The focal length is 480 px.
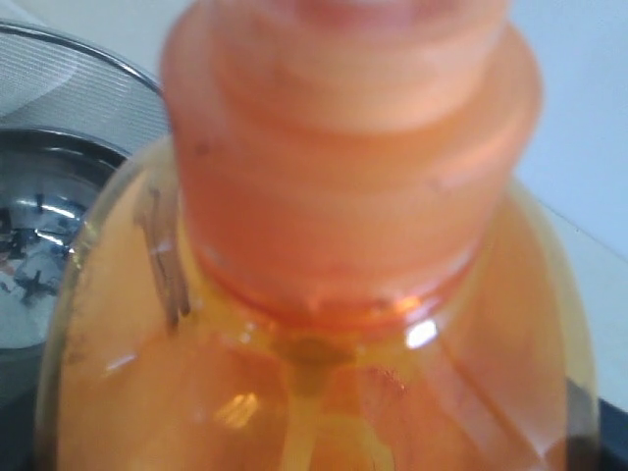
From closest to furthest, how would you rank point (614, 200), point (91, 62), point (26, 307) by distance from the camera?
point (26, 307), point (91, 62), point (614, 200)

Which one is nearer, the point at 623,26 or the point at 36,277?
the point at 36,277

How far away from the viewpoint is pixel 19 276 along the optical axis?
0.213 meters

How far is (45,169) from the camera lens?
220mm

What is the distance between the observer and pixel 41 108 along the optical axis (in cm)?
26.5

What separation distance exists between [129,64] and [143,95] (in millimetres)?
18

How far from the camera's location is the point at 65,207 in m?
0.225

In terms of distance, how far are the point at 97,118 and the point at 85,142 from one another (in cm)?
4.0

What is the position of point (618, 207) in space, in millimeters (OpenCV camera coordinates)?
(251, -6, 401)

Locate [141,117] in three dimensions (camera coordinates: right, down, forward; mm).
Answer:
(-90, -52, 256)

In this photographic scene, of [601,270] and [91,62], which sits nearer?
[91,62]

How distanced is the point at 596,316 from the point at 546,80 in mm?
183

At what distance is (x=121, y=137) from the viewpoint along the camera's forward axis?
0.257 metres

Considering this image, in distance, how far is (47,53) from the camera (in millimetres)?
250

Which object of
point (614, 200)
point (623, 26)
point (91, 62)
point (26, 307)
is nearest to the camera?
point (26, 307)

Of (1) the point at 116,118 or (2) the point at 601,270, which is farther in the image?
(2) the point at 601,270

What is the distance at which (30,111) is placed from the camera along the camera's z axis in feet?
0.880

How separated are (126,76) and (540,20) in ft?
0.921

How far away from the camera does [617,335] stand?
36.8 centimetres

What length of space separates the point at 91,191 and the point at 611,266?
40.4cm

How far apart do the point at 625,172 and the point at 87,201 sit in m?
0.382

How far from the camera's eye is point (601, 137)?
37.4cm

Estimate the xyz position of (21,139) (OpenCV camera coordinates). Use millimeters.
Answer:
(-128, -33, 215)
